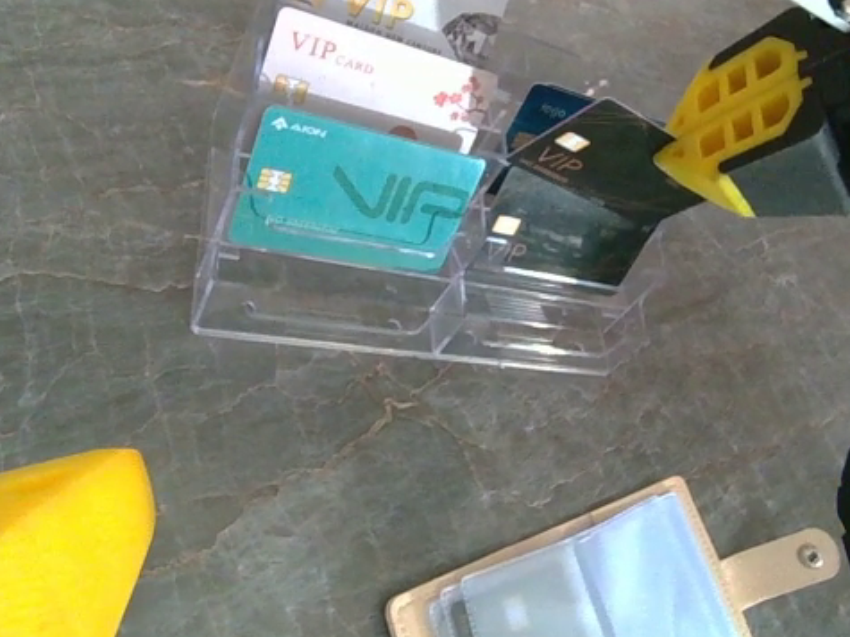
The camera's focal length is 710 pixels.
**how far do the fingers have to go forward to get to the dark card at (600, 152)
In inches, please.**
That'd be 7.3 in.

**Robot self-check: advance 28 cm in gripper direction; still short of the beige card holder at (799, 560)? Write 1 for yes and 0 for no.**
0

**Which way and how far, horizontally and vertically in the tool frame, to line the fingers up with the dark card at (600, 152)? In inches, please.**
To center the dark card at (600, 152) on the tool axis, the gripper moves 1.6 in to the right and 0.9 in down.

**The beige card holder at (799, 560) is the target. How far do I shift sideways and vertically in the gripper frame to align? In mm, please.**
You'd move 142 mm to the right and 207 mm down.

